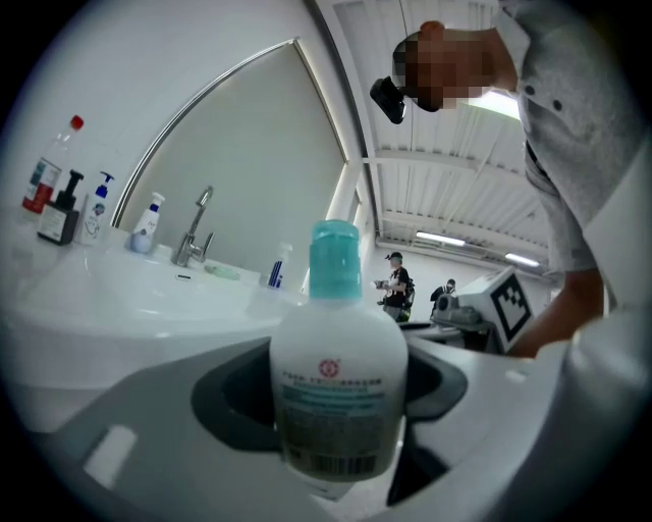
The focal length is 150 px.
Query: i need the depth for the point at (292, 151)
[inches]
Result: Roughly 40.5 inches.
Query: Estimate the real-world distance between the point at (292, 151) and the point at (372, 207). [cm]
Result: approx 262.4 centimeters
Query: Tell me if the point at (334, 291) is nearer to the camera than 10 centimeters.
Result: yes
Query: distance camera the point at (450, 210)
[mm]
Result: Depth: 2577 millimeters.
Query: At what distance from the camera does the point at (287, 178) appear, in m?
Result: 1.069 meters or so.
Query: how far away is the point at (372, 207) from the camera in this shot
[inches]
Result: Maybe 129.9 inches.
